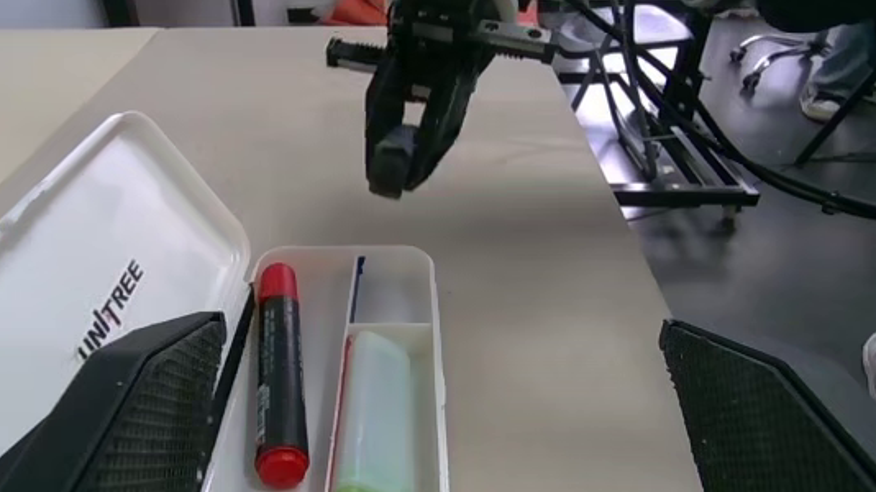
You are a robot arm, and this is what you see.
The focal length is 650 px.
Would you mind estimating how wide the red marker located at (282, 460) is?
My estimate is 1.6 cm.
Estimate depth: the red marker located at (282, 460).
Close to 21.2 cm.
